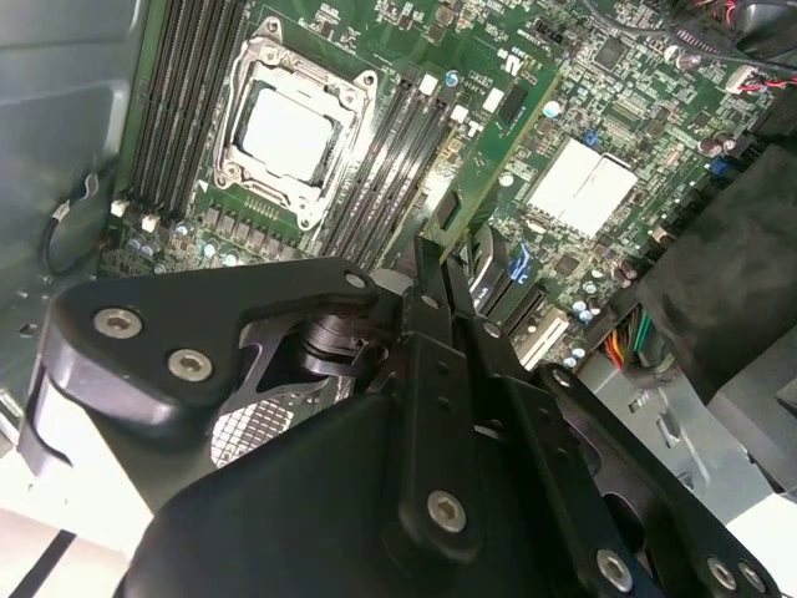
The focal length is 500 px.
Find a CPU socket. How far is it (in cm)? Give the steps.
Pixel: (294, 118)
Edges: (228, 93), (355, 157)
Apparent size = √((355 - 228)² + (157 - 93)²) = 142 px
Physical size ≈ 7.7 cm
Depth = focal length · physical size / apparent size = 500 · 7.7 / 142 = 27.1 cm
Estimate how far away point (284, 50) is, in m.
0.26
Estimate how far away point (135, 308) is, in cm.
7.8
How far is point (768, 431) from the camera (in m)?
0.18
